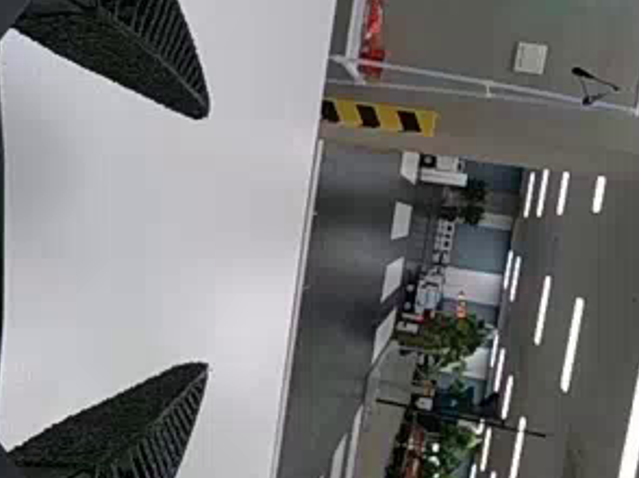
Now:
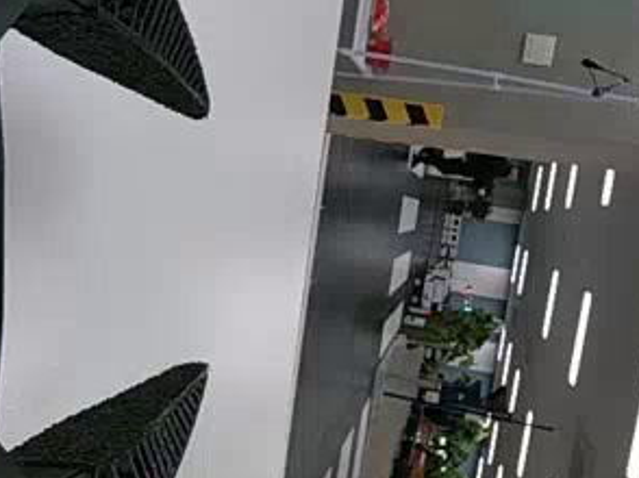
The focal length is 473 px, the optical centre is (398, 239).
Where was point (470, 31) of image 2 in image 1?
[463, 39]
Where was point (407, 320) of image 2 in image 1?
[400, 326]
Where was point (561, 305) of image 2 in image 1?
[554, 311]
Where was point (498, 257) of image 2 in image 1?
[491, 263]
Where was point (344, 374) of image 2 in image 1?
[336, 381]
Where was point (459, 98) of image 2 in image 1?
[452, 106]
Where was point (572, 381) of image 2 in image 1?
[564, 387]
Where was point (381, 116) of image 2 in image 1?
[373, 122]
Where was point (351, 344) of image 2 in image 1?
[342, 352]
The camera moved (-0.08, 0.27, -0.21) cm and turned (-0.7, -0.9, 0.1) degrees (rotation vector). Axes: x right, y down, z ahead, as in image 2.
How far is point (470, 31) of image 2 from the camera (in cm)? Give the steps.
In image 1: (463, 39)
Lens distortion: small
Corrected for the turn = (463, 39) rotated by (0.7, 0.9, -0.1) degrees = (471, 32)
Disparity in x = 471 - 470 = 1 px, too small to triangulate
Estimated depth ≈ 202.0 cm
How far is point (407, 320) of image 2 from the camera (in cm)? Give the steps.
In image 1: (400, 326)
Lens distortion: small
Corrected for the turn = (400, 326) rotated by (0.7, 0.9, -0.1) degrees = (408, 320)
Disparity in x = 408 - 407 = 1 px, too small to triangulate
Estimated depth ≈ 900.7 cm
